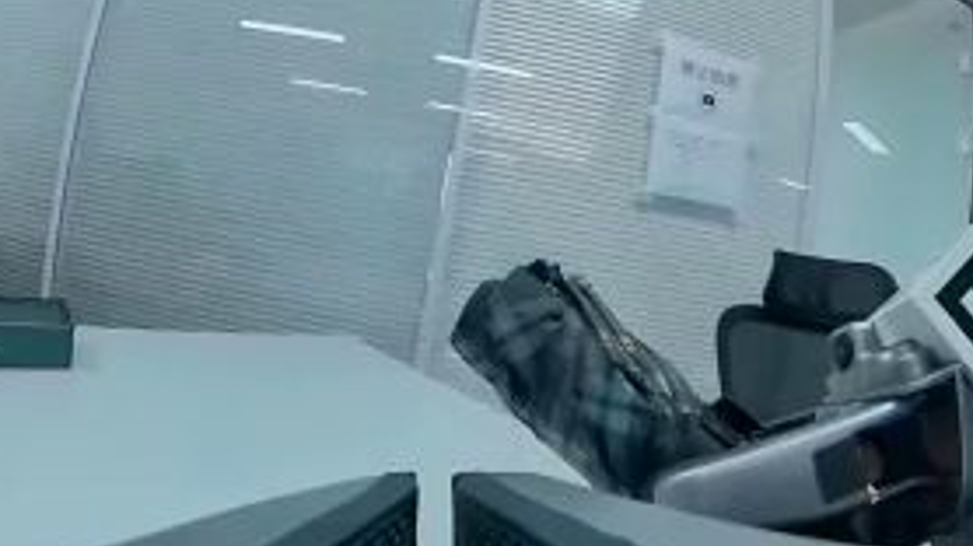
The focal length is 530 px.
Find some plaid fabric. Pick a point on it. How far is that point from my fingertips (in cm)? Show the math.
Where the fingertips would meet: at (462, 461), depth ≈ 11.0 cm
Plaid fabric: at (589, 390), depth ≈ 18.8 cm
Forward = object depth - fingertip depth = 18.8 - 11.0 = 7.8 cm
Right of the fingertips ≈ 5.3 cm
Down from the fingertips ≈ 1.1 cm
Total distance = sqrt(forward^2 + right^2 + down^2) = sqrt(7.8^2 + 5.3^2 + 1.1^2) = 9.5 cm
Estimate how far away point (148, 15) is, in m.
1.334
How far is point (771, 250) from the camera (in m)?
1.405
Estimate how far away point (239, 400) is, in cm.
74.2
